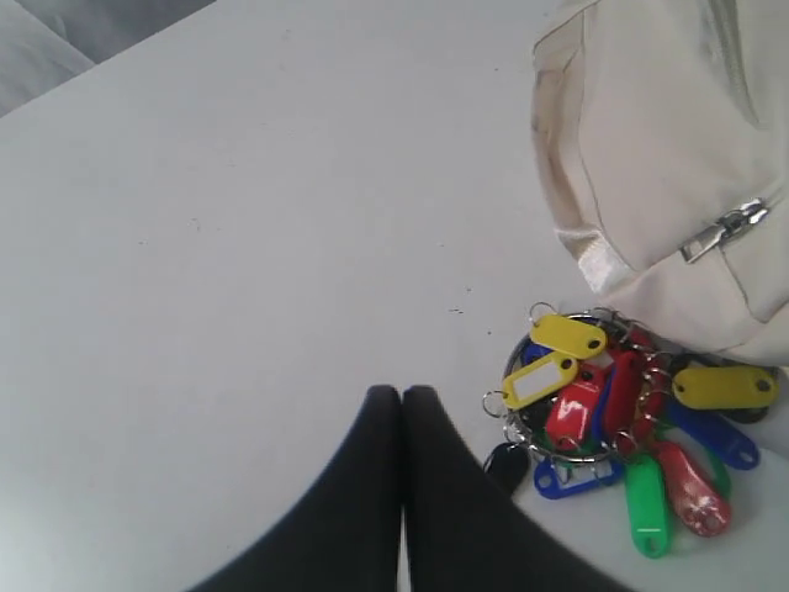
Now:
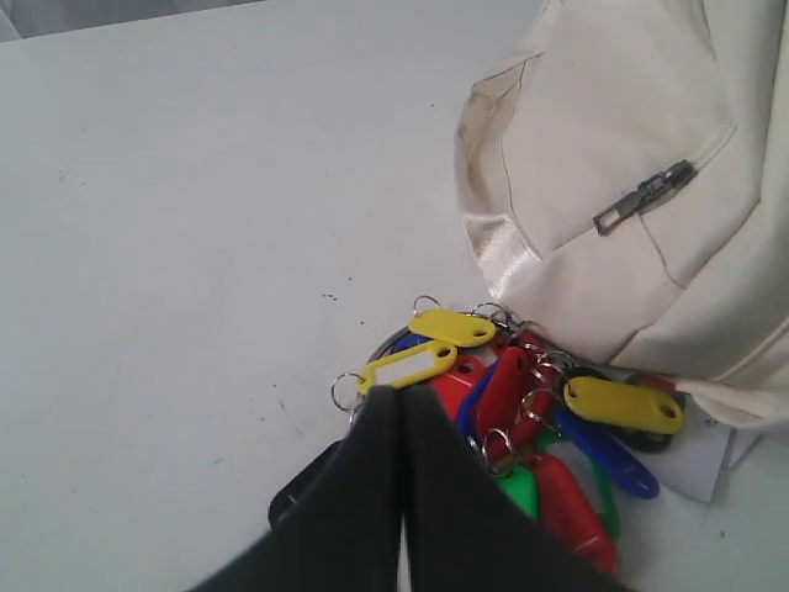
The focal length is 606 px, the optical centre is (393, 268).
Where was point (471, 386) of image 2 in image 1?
[596, 393]
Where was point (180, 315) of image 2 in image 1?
[339, 344]
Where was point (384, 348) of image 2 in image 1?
[513, 358]
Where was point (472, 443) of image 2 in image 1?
[604, 445]
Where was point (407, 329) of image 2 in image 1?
[529, 338]
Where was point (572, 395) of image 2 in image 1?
[680, 389]
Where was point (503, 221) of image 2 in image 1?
[595, 236]
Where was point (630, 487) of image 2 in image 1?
[737, 462]
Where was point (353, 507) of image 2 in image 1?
on the gripper
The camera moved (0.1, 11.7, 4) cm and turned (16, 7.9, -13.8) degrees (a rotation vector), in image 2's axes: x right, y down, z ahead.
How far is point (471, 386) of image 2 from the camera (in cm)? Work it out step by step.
Same point in image 1: (596, 393)
Lens distortion: small
With the camera's turn undone = (596, 393) rotated by (-16, -7.9, 13.8) degrees = (465, 617)
Disparity in y = 617 − 386 = 231 px
Pixels from centre = 617 − 268 = 349 px
Depth = (focal length × move down − pixels from centre × move ahead) ÷ disparity = (606 × 11.7 − 349 × 4) ÷ 231 = (7090.2 − 1396) ÷ 231 = 5694.2 ÷ 231 = 24.7 cm
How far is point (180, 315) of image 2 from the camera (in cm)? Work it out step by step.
Same point in image 1: (339, 344)
Lens distortion: small
With the camera's turn undone = (339, 344) rotated by (-16, -7.9, 13.8) degrees = (206, 502)
Disparity in y = 502 − 315 = 187 px
Pixels from centre = 502 − 268 = 234 px
Depth = (focal length × move down − pixels from centre × move ahead) ÷ disparity = (606 × 11.7 − 234 × 4) ÷ 187 = (7090.2 − 936) ÷ 187 = 6154.2 ÷ 187 = 32.9 cm
